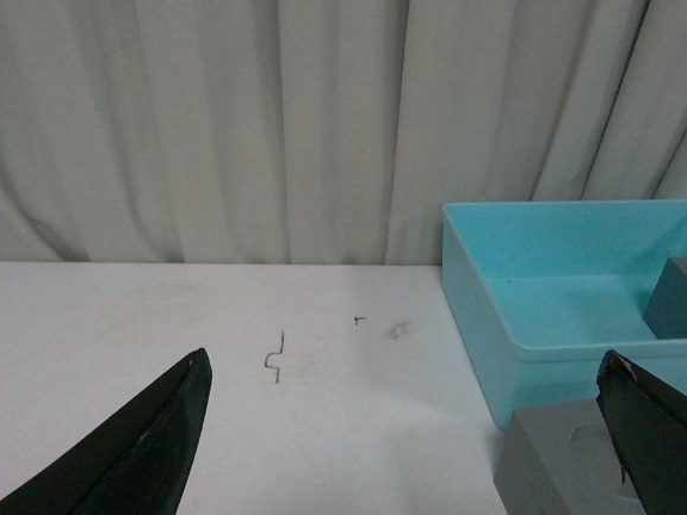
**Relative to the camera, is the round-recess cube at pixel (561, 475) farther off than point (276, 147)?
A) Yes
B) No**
B) No

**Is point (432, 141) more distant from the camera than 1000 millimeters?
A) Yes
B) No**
B) No

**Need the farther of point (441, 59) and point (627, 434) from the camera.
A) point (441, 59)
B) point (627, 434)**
A) point (441, 59)

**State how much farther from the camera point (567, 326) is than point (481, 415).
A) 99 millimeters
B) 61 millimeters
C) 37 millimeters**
A) 99 millimeters

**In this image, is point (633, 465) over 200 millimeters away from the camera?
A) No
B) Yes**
A) No

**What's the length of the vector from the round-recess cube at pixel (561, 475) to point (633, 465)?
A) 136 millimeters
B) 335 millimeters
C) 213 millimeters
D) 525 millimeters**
C) 213 millimeters

